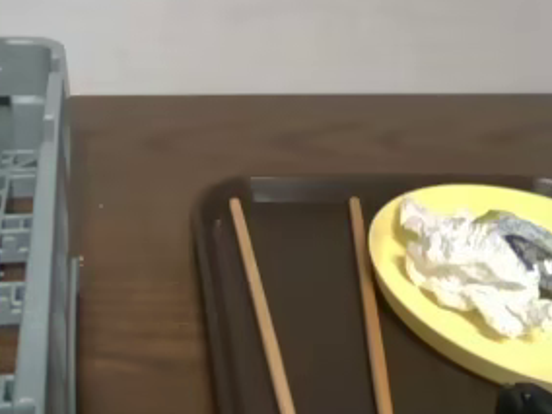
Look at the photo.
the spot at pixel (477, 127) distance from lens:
24 inches.
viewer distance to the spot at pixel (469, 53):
26 inches.
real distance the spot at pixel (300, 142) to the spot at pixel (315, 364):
10 inches.
